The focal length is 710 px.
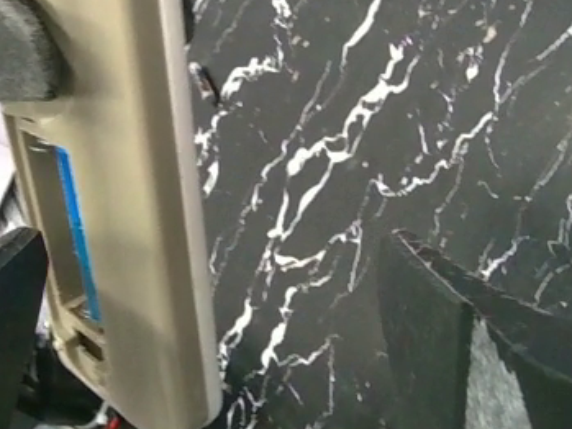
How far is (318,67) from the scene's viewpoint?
1.554 ft

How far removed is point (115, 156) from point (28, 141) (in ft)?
0.093

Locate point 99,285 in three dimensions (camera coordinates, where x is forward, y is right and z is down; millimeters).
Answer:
(141, -37, 14)

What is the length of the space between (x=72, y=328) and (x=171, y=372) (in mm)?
29

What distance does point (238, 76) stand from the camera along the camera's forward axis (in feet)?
1.757

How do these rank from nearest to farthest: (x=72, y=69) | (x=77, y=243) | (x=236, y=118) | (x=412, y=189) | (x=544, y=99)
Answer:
1. (x=72, y=69)
2. (x=77, y=243)
3. (x=544, y=99)
4. (x=412, y=189)
5. (x=236, y=118)

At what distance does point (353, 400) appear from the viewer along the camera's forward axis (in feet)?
1.303

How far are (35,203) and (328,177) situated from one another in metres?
0.307

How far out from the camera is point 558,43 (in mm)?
354

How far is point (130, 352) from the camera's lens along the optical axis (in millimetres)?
148

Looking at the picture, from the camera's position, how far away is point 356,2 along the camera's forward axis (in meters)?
0.461

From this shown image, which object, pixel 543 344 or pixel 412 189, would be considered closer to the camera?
pixel 543 344

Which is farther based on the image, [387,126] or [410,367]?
[387,126]

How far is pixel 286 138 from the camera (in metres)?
0.482

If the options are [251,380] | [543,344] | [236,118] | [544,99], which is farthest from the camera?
[236,118]

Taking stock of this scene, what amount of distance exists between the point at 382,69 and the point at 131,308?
1.058 ft

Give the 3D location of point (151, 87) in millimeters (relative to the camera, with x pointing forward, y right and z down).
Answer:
(117, -23, -21)

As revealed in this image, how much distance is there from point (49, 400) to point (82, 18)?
446 mm

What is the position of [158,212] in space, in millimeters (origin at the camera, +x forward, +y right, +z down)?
(128, -23, -1)

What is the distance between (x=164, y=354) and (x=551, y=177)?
25.3cm

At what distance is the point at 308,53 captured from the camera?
48.4cm

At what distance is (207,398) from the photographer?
0.155 m
